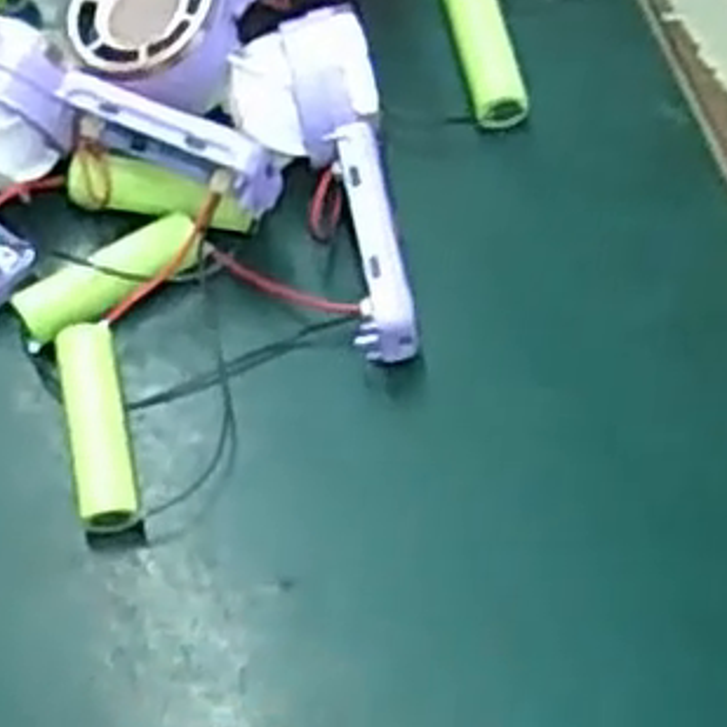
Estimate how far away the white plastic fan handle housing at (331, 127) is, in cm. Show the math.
Edges: (319, 8), (381, 365)
Actual span ≈ 9.2 cm
Span in the image = √((381 - 319)² + (365 - 8)²) = 362 px
Focal length ≈ 1500 px
Distance = focal length × actual span / span in the image = 1500 × 9.2 / 362 = 38.1 cm
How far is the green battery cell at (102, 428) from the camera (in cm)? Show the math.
Edges: (82, 323), (113, 534)
Actual span ≈ 5.2 cm
Span in the image = √((113 - 82)² + (534 - 323)²) = 213 px
Distance = focal length × actual span / span in the image = 1500 × 5.2 / 213 = 36.6 cm
